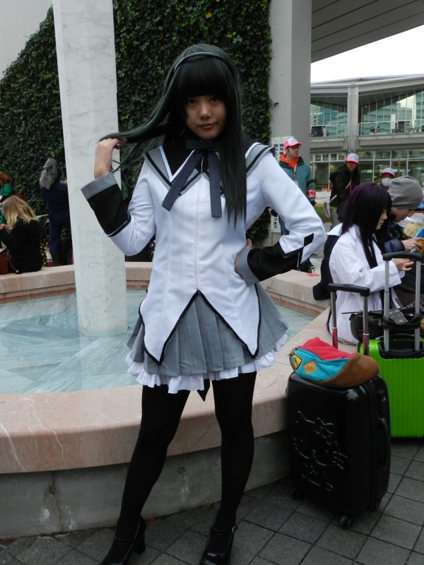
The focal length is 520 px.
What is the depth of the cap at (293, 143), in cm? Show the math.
Opposite edges: (283, 147), (300, 142)
Actual size ≈ 22.2 cm
Size in pixels = √((300 − 283)² + (147 − 142)²) = 18 px
Distance from the camera = focal length × actual size / size in pixels = 520 × 22.2 / 18 = 641.3 cm
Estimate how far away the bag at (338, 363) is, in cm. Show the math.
Opposite edges: (292, 350), (372, 379)
Actual size ≈ 32.3 cm
Size in pixels = √((372 − 292)² + (379 − 350)²) = 85 px
Distance from the camera = focal length × actual size / size in pixels = 520 × 32.3 / 85 = 197.6 cm
